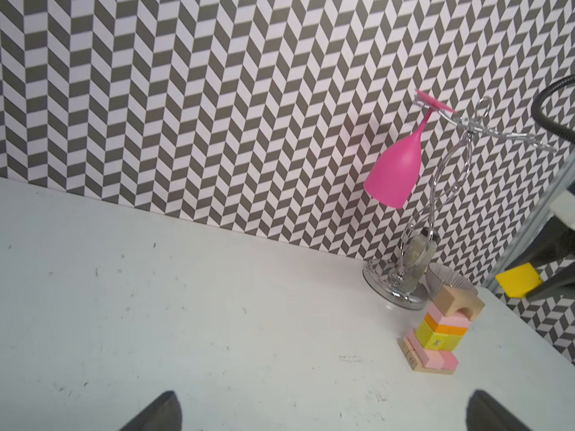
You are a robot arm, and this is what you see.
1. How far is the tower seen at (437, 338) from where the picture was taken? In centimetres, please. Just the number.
38.7
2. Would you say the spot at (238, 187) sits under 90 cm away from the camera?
yes
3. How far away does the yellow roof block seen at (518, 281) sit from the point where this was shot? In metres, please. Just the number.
0.308
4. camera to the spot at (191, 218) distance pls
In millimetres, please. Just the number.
598
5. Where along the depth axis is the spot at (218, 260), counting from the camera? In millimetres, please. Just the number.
479
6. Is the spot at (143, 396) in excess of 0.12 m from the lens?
yes
